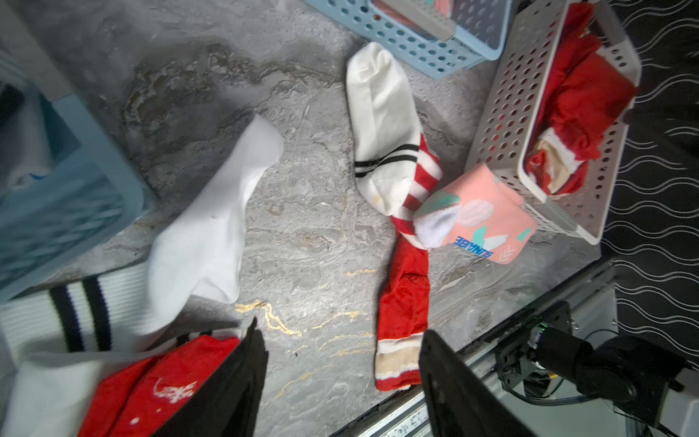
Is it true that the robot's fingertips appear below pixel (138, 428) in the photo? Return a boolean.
false
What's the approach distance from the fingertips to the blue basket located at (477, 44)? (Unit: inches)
8.5 inches
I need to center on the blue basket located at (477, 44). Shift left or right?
right
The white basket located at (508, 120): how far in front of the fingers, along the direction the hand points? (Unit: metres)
0.262 metres
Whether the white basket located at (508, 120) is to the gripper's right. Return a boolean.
true
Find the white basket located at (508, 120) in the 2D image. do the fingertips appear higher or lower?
lower
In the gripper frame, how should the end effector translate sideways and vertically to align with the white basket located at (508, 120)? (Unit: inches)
right: 8.2 inches / up: 1.6 inches
